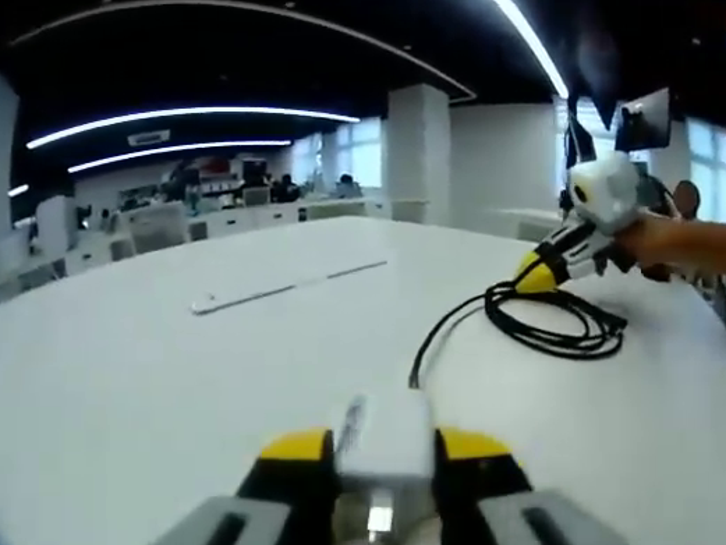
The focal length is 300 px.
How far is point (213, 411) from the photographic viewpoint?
0.152 m

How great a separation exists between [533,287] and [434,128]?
14.511 ft

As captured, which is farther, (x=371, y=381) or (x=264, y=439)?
(x=371, y=381)

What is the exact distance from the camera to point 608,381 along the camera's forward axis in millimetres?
151

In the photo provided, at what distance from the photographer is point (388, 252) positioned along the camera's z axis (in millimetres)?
554

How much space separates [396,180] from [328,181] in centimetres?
201.7

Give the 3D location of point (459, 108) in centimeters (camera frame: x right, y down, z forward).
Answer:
(164.7, -295.9, 444.3)

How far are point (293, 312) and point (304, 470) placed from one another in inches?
9.23

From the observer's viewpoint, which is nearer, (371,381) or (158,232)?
(371,381)

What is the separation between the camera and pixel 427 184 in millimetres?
4125

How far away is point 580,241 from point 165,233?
1946 millimetres

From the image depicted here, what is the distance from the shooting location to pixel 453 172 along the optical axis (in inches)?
187.43

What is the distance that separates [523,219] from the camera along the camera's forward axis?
186.9 centimetres

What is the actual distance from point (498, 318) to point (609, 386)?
12.5cm

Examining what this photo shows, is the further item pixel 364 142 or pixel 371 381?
pixel 364 142

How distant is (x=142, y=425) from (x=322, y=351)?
5.90 inches

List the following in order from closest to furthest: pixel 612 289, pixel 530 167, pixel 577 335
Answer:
pixel 577 335 → pixel 612 289 → pixel 530 167

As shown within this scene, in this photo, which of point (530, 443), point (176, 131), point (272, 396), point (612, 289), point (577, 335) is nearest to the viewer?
point (530, 443)

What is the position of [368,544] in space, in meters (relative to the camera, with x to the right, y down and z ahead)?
(0.000, 0.097, 0.072)

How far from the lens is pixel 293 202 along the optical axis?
3039mm

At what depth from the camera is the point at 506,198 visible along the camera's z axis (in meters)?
4.236

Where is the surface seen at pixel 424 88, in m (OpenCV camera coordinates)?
(0.872, -2.796, 3.744)

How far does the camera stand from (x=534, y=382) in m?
0.168
